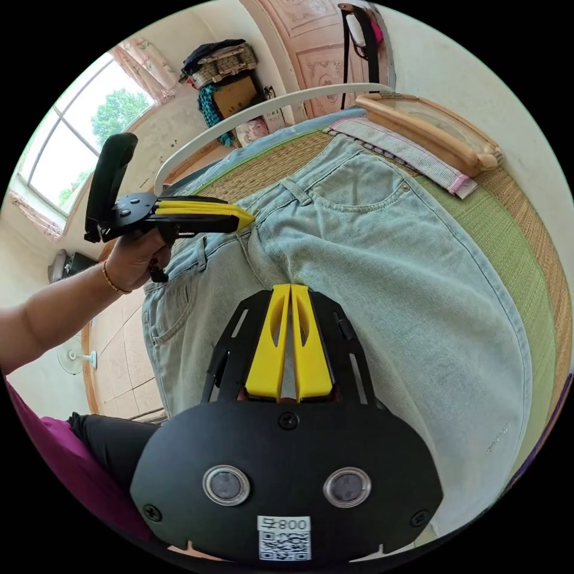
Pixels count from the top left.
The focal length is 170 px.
From where the picture was taken, the spot at pixel x=290, y=170 is about 264 millimeters away.
The camera sees the spot at pixel x=183, y=265 at a depth of 233 millimeters.
From the spot at pixel x=371, y=193 to the spot at pixel x=310, y=227 it is 104 millimeters.
